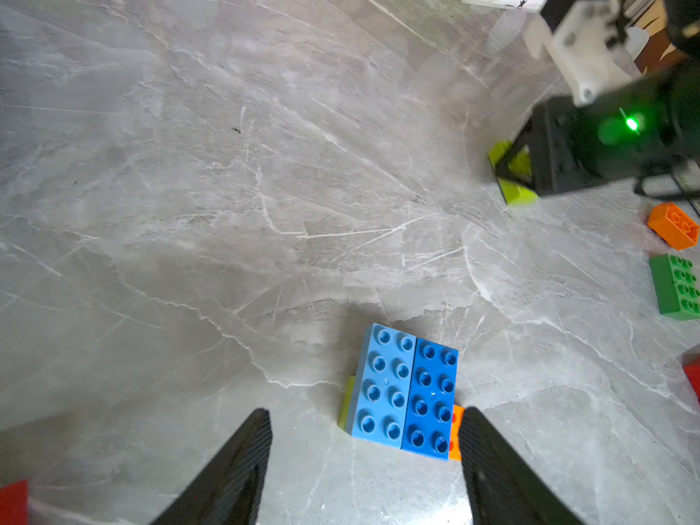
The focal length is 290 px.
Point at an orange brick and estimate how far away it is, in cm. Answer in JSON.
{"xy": [674, 225], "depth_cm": 35.0}
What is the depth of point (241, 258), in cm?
22.2
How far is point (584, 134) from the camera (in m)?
0.208
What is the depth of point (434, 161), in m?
0.306
